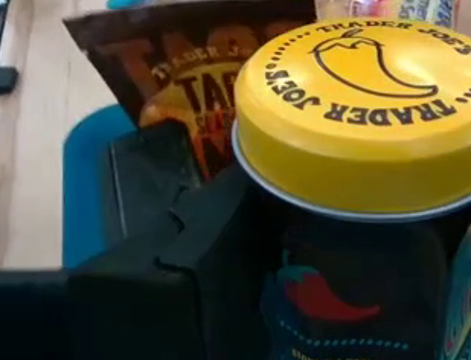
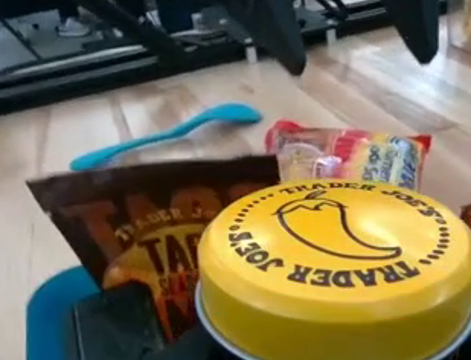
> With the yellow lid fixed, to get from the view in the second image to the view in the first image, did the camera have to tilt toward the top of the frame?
no
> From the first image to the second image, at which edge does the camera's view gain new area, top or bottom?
top
